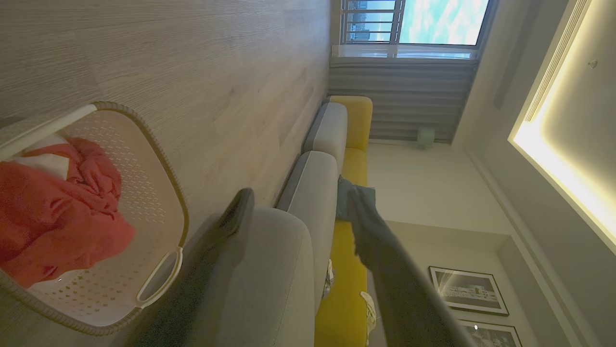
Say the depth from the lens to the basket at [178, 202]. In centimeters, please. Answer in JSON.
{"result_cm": 42.8}
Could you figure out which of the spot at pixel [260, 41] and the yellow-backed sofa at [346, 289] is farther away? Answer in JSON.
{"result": "yellow-backed sofa at [346, 289]"}
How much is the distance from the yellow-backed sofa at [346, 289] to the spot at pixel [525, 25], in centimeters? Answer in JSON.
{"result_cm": 369.6}
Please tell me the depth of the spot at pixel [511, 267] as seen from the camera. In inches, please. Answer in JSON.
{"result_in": 91.5}
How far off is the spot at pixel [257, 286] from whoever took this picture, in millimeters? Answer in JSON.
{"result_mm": 554}
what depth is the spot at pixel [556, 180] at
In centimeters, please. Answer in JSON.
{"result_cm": 209.0}
